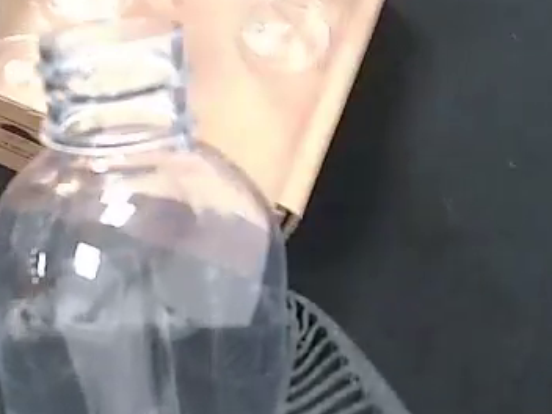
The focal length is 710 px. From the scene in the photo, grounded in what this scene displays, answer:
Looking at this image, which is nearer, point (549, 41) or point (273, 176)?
point (273, 176)

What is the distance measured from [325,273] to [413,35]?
120 millimetres

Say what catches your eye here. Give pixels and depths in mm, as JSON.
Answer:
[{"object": "capless bottle", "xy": [134, 308], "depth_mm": 98}]

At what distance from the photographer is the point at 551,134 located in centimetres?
30.5

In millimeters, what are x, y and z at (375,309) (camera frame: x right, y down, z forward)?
(34, 36, 255)

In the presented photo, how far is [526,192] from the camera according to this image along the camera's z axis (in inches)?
11.40

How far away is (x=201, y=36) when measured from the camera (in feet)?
0.952

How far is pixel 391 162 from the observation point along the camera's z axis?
11.19 inches

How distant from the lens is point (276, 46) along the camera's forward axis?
29.4cm

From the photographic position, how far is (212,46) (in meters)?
0.289

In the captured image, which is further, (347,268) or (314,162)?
(347,268)

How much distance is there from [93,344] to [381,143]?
0.206 m

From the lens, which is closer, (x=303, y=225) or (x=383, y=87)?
(x=303, y=225)

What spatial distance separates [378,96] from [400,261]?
72 mm

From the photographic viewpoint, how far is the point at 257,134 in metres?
0.275

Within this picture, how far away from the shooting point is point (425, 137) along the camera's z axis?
292 millimetres

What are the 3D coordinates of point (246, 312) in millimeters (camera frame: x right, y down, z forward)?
(-4, 16, 106)

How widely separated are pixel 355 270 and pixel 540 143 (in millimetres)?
99
